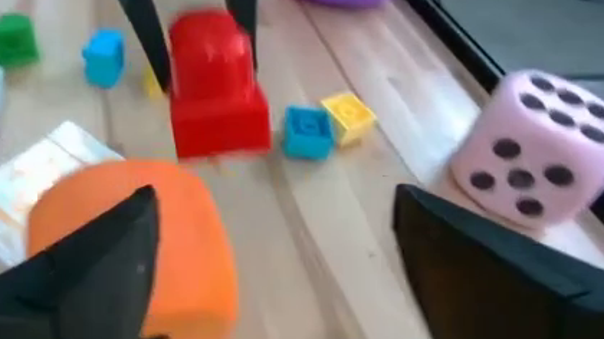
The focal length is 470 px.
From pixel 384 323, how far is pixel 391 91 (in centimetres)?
21.9

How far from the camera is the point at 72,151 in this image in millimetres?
279

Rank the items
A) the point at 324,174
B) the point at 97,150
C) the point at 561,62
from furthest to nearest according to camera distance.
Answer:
the point at 561,62 → the point at 324,174 → the point at 97,150

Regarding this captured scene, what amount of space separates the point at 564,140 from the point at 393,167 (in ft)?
0.364

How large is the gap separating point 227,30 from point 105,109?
0.732 ft

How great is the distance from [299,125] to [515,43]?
90.10 inches

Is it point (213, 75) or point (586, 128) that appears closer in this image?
point (213, 75)

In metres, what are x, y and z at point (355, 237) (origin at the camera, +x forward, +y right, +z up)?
(0.315, 0.034, -0.043)

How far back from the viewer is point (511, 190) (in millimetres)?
337

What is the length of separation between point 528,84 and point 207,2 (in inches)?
11.88

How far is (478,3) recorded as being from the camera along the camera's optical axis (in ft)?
8.273

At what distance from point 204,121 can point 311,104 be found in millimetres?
255

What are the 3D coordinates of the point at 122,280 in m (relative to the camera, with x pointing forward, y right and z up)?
(0.079, -0.031, -0.019)

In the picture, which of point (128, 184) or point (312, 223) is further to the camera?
point (312, 223)

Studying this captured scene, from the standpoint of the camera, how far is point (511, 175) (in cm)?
33.0

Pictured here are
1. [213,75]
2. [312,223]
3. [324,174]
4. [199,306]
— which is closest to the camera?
[213,75]

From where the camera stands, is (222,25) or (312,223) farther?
(312,223)

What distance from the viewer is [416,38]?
1.646ft

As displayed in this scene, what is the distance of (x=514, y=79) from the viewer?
0.334 meters

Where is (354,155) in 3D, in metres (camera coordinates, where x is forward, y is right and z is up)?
(0.363, 0.038, 0.011)

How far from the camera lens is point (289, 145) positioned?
33.3cm

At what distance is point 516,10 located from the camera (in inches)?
100.94

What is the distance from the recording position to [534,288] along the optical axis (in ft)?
0.226
